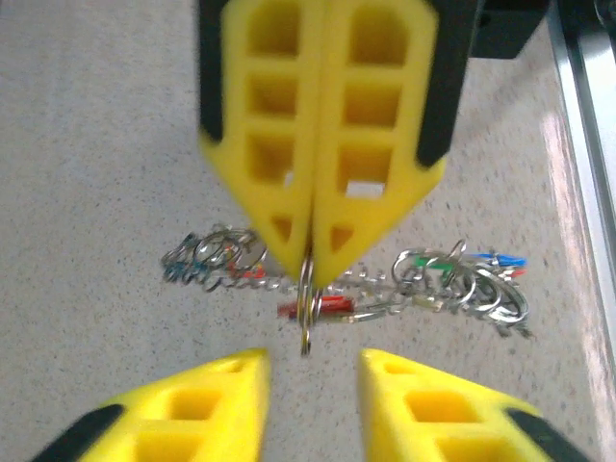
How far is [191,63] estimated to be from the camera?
43.1 centimetres

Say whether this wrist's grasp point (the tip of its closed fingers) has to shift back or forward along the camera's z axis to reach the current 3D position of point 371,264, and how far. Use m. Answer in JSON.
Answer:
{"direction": "forward", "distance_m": 0.238}

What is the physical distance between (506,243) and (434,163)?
26.9cm

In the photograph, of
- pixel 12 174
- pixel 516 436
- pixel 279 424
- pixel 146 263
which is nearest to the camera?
pixel 516 436

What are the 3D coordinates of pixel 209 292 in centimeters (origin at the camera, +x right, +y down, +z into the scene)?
(-9.8, 6.1, 37.2)

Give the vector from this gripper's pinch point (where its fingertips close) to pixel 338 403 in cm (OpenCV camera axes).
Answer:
(2.5, 11.5, 22.7)

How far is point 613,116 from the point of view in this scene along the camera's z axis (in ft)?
0.95

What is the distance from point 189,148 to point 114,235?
132 mm

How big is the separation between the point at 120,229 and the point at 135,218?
0.02m

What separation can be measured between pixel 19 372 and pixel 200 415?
501mm

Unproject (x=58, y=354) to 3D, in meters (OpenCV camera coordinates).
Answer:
(-0.285, 0.142, 0.423)

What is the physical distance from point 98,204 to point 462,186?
39.8 cm

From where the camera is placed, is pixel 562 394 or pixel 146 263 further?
pixel 146 263

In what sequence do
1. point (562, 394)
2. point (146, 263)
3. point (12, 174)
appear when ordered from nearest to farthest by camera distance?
1. point (562, 394)
2. point (146, 263)
3. point (12, 174)

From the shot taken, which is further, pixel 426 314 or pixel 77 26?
pixel 77 26

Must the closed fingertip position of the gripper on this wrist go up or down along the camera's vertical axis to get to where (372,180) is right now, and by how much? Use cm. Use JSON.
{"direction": "up", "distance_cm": 4.6}

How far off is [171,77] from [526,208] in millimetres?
397

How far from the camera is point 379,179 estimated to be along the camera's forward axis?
0.09 m

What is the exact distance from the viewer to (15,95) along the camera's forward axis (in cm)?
52.1

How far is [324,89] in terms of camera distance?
70 mm

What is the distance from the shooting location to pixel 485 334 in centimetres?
29.4

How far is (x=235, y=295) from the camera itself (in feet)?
1.20

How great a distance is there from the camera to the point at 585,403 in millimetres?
268

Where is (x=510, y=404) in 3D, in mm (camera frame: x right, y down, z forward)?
(35, 30, 64)

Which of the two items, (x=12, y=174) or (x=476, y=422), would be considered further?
(x=12, y=174)

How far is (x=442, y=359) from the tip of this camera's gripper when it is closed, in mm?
244

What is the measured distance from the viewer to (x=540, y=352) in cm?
28.1
